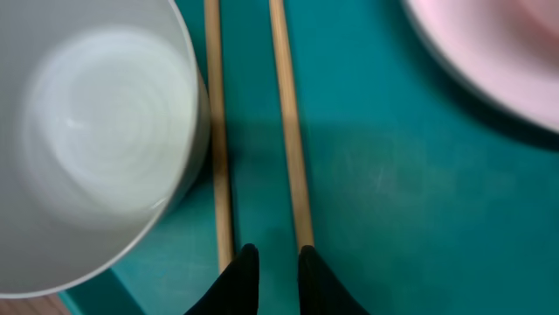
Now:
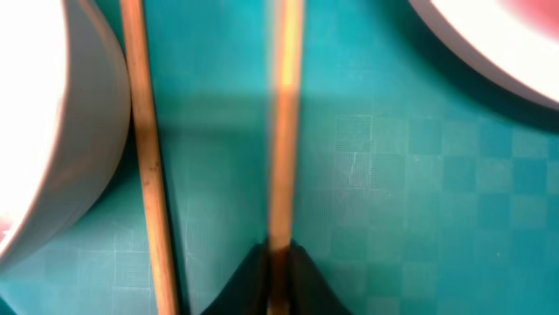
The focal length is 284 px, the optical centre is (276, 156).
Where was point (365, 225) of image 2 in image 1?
[385, 227]
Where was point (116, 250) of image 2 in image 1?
[194, 241]
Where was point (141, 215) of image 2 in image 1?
[213, 215]
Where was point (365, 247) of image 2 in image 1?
[385, 245]
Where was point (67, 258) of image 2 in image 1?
[159, 245]
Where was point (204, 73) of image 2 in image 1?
[262, 109]
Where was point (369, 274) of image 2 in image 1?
[388, 266]
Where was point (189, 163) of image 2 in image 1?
[250, 176]
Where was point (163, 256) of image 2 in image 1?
[229, 246]
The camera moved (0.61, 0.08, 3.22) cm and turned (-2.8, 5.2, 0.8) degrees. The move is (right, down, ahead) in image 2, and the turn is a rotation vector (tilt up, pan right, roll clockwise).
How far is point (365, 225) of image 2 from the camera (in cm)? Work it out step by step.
Same point in image 1: (385, 227)
Lens distortion: small
With the camera's turn undone = (385, 227) rotated by (2.8, -5.2, -0.8) degrees = (356, 209)
Parallax in y = 209 - 225 = -16 px
Pixels from centre = 209 - 156 = 53 px
Depth = (focal length * move down - pixels from centre * move ahead) / parallax = (284 * 0.08 - 53 * 3.22) / (-16) = (22.72 - 170.66) / (-16) = -147.94 / (-16) = 9.2 cm
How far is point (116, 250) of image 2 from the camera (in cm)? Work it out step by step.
Same point in image 1: (194, 241)
Lens distortion: small
With the camera's turn undone = (194, 241) rotated by (2.8, -5.2, -0.8) degrees = (168, 230)
Parallax in x = 168 - 116 = 52 px
Pixels from centre = 168 - 276 = -108 px
Depth = (focal length * move right - pixels from centre * move ahead) / parallax = (284 * 0.61 - (-108) * 3.22) / 52 = (173.24 - (-347.76)) / 52 = 521 / 52 = 10.0 cm
